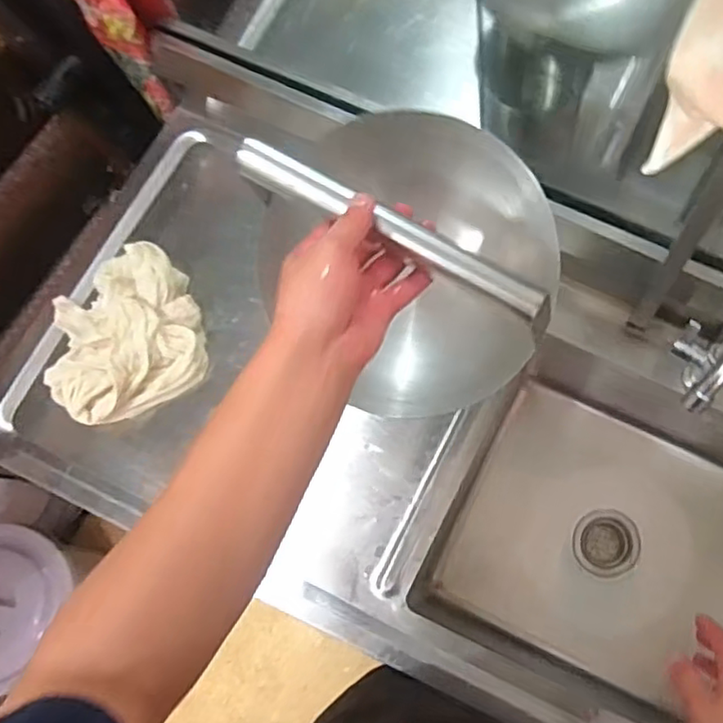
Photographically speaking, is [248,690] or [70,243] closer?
[70,243]

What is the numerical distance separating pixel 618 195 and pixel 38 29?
93.9 centimetres

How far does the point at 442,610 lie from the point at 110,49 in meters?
0.912

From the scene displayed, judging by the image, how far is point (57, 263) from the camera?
4.045ft

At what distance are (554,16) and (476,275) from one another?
18.92 inches

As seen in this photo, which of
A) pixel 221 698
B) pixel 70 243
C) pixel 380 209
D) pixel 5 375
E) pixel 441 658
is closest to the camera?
pixel 380 209

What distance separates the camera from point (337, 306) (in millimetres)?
426

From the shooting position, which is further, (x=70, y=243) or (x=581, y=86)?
(x=70, y=243)

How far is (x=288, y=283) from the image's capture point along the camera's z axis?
434 millimetres

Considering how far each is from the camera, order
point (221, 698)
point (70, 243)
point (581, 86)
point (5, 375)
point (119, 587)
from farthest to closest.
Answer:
point (221, 698) > point (70, 243) > point (5, 375) > point (581, 86) > point (119, 587)

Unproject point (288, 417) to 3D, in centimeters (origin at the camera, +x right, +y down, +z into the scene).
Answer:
(-4.0, 3.7, 40.3)

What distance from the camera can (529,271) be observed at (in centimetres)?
63.1

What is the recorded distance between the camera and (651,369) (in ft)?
2.600

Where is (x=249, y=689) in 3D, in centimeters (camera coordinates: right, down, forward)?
(-23.9, 75.4, 143.4)

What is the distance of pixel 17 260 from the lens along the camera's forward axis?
1207mm

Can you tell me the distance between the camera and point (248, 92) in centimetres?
103.5

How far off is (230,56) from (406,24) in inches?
12.61

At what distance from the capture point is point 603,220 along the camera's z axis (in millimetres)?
731

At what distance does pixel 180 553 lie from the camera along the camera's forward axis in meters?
0.379

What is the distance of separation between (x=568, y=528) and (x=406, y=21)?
84.0cm

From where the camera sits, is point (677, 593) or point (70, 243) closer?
point (677, 593)

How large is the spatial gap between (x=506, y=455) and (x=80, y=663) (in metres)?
0.753

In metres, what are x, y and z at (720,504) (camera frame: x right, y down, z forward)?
(0.581, 0.230, 0.894)
